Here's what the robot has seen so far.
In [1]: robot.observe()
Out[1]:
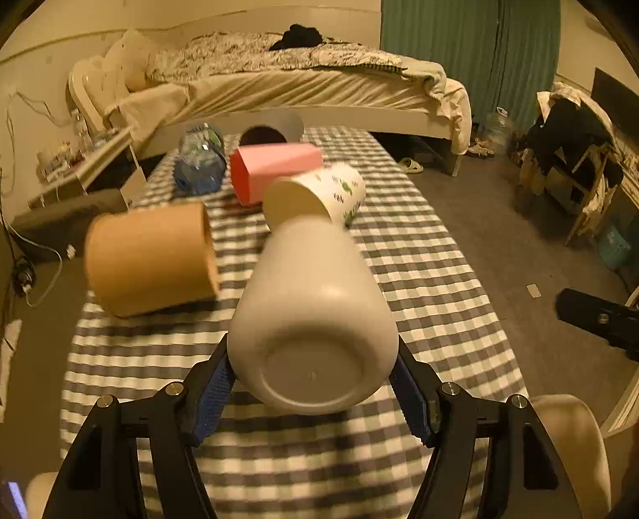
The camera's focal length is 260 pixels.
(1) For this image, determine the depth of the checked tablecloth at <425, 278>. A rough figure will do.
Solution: 21 cm
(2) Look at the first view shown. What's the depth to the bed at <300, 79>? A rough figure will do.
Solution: 95 cm
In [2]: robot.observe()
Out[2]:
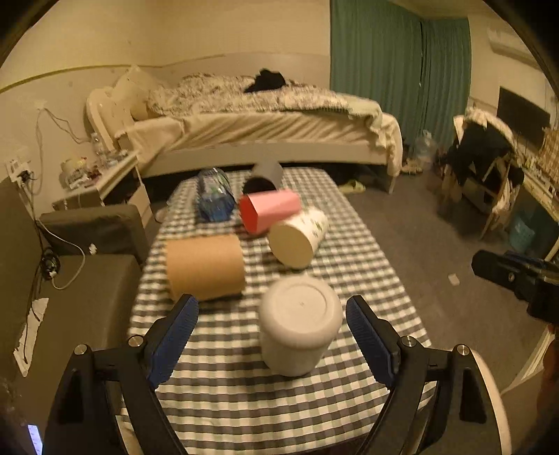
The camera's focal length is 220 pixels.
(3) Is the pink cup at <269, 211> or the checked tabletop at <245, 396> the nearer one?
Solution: the checked tabletop
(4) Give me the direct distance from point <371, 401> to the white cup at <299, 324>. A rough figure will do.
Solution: 14 cm
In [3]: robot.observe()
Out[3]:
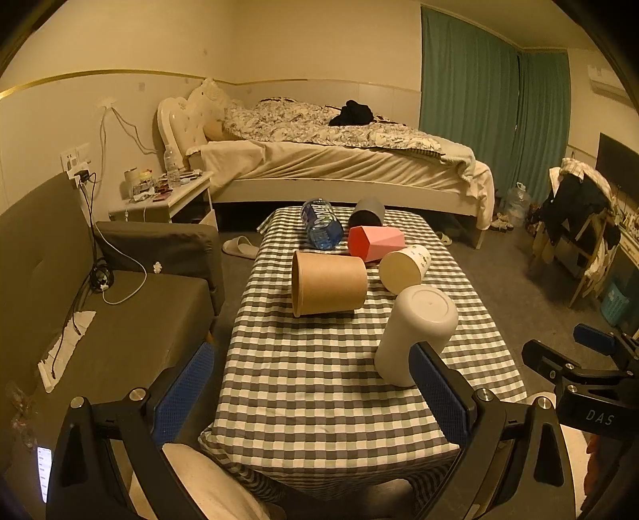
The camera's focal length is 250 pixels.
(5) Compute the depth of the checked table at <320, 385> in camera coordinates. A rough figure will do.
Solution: 25 cm
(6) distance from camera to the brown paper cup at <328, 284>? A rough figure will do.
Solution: 29 cm
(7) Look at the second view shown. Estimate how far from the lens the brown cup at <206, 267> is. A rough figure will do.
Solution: 22 cm
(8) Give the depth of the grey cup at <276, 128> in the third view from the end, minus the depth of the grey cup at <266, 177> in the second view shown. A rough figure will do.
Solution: -11 cm
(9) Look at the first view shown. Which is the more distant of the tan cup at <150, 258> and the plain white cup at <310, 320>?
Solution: the tan cup
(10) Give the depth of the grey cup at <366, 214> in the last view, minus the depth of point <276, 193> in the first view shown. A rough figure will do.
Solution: 27 cm
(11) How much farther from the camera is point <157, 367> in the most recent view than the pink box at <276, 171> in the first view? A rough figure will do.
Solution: 22 cm
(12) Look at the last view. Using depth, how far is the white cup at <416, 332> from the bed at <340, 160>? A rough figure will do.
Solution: 124 cm
